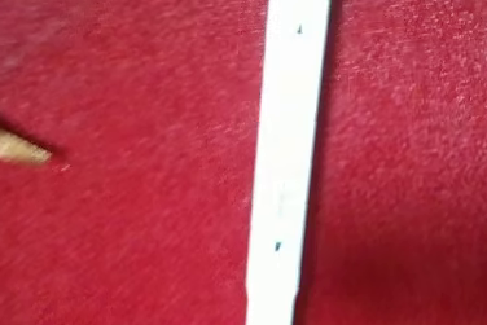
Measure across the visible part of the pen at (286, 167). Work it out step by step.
Actual size ≈ 1.7 cm
Opposite edges: (255, 164), (311, 170)
Size in pixels = √((311 − 255)² + (170 − 164)²) = 56 px
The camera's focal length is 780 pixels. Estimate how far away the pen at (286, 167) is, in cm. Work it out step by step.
Distance from the camera = focal length × actual size / size in pixels = 780 × 1.7 / 56 = 23.7 cm
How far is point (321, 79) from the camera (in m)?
0.231
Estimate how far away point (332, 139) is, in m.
0.236
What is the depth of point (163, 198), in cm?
23.8
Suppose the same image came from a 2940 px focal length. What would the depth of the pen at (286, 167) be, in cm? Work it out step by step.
Distance from the camera = focal length × actual size / size in pixels = 2940 × 1.7 / 56 = 89.2 cm
